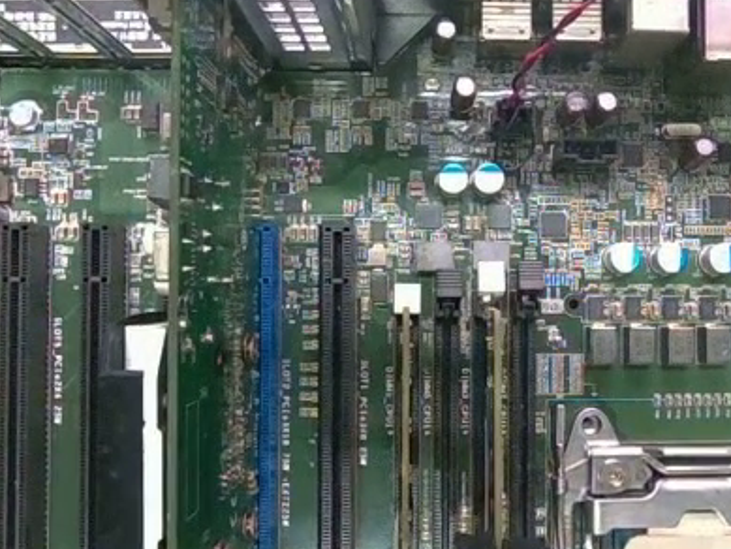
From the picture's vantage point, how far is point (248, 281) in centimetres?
18.2

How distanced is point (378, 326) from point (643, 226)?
0.251 feet

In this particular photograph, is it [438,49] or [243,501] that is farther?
[438,49]

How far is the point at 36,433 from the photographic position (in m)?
0.202

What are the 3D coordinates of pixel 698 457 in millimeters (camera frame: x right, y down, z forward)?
(88, 48, 187)

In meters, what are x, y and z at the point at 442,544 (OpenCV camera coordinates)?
(0.020, 0.071, 0.193)

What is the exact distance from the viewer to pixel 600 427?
193mm

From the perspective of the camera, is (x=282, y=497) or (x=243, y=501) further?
(x=282, y=497)

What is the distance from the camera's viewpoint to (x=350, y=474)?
19.7 centimetres

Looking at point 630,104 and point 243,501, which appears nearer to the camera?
point 243,501

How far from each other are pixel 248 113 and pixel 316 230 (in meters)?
0.037

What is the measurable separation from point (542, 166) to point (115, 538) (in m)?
0.134

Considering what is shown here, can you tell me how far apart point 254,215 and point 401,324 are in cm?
4.7

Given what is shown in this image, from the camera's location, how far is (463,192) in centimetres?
19.9

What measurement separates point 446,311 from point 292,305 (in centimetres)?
4.1

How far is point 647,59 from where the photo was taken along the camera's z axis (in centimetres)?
18.7

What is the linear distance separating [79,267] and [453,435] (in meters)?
0.109

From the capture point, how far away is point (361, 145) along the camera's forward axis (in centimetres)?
20.2

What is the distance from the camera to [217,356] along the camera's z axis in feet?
0.506

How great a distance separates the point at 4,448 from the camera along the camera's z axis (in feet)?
0.647

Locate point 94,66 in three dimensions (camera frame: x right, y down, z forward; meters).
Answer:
(-0.072, -0.055, 0.208)
